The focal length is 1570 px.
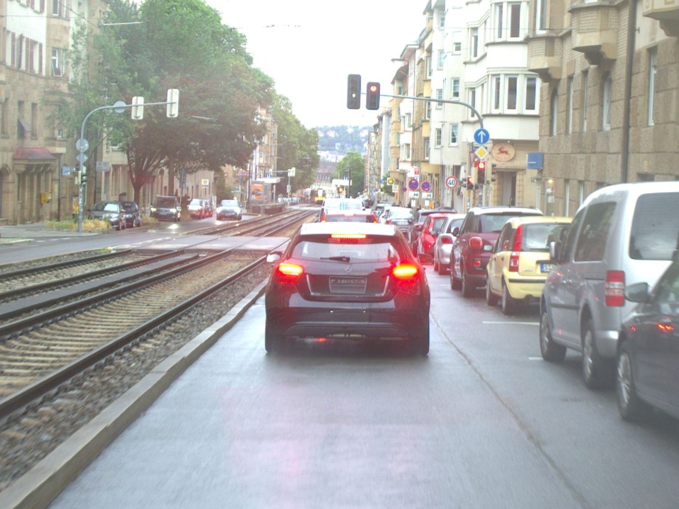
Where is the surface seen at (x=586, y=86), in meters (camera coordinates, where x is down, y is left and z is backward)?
(-5.19, -7.66, -48.55)

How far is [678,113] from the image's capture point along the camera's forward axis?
3348 cm

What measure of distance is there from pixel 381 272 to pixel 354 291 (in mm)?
343

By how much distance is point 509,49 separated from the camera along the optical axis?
70.4 metres

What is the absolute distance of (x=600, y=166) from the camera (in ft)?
145

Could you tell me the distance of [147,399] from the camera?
39.1ft

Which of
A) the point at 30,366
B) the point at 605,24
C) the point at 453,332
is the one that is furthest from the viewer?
the point at 605,24

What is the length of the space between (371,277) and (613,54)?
27.7m

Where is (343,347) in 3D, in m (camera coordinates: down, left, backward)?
(0.95, -0.04, -16.04)

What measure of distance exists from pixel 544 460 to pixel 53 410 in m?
4.23

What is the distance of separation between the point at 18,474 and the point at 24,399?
4.10 meters

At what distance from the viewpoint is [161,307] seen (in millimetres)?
24253

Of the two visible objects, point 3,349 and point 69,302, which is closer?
point 3,349

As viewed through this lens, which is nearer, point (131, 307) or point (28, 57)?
point (131, 307)

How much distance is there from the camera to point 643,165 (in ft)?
122

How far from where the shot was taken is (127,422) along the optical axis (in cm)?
1081

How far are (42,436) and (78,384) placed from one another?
267cm

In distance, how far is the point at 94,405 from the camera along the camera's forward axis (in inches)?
477

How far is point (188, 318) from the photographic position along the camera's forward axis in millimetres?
21710

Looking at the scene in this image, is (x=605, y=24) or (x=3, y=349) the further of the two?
(x=605, y=24)

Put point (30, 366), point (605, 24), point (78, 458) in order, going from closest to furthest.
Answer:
1. point (78, 458)
2. point (30, 366)
3. point (605, 24)

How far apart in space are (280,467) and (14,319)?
11554 mm

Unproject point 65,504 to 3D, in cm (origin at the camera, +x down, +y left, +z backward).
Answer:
(132, 145, -833)
